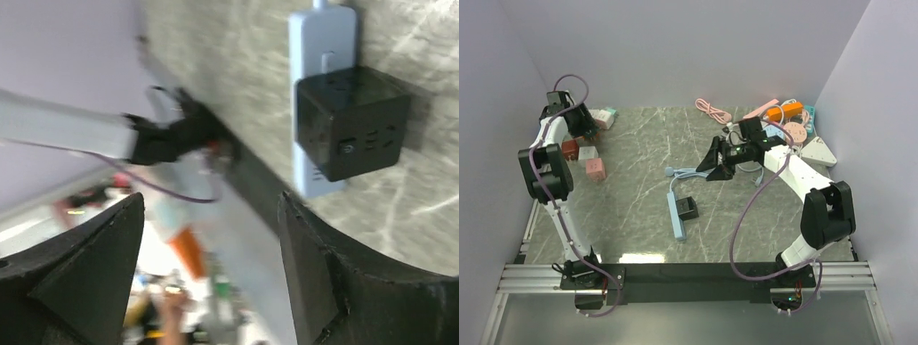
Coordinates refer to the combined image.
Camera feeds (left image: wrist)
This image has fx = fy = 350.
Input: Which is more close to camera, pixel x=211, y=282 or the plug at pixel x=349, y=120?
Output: It looks like the plug at pixel x=349, y=120 is nearer.
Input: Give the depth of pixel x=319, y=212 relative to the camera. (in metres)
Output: That's 0.421 m.
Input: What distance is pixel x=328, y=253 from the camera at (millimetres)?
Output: It's about 85 mm away.
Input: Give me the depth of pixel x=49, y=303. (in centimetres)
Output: Roughly 7.1 cm.
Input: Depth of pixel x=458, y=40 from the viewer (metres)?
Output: Roughly 0.208 m.
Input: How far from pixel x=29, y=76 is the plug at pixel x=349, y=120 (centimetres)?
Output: Close to 67.7 cm.
